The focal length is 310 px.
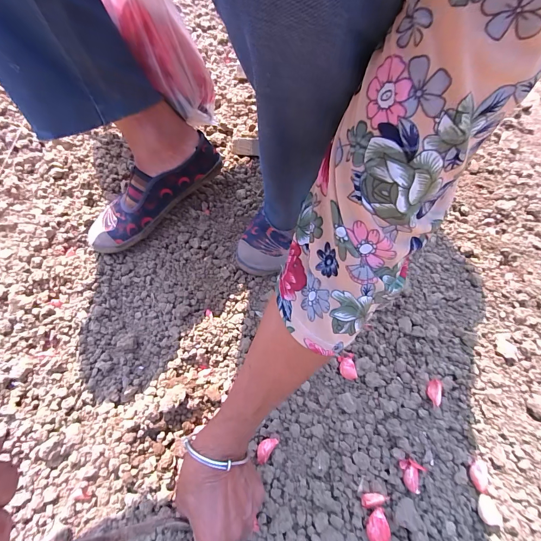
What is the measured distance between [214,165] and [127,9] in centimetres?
20.5

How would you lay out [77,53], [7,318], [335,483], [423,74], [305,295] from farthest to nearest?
1. [7,318]
2. [335,483]
3. [77,53]
4. [305,295]
5. [423,74]

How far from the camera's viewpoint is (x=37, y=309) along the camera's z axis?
42.0cm

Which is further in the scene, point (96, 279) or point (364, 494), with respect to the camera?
point (96, 279)

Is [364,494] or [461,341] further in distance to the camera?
[461,341]

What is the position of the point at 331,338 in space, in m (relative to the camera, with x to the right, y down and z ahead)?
(0.042, 0.048, 0.224)

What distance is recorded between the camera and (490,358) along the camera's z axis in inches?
17.14

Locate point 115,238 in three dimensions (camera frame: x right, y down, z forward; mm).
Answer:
(-229, -48, 451)

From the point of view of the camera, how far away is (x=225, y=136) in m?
0.581

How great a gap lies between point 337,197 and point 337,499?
35.6 cm

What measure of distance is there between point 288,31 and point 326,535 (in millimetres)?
435

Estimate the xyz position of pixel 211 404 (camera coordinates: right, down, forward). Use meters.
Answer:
(-0.077, 0.171, 0.397)

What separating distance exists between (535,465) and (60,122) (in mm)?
694

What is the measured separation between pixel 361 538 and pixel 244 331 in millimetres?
261

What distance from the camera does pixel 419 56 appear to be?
12.5 cm

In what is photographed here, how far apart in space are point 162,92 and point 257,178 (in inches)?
7.92

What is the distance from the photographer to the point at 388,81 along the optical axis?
0.448 ft

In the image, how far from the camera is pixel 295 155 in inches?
9.73

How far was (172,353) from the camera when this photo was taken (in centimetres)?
42.2

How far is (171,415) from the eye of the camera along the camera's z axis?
0.391 m

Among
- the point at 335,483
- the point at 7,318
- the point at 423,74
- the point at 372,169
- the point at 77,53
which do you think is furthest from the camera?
the point at 7,318

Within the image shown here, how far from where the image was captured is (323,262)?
0.675 feet

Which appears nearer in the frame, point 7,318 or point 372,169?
point 372,169
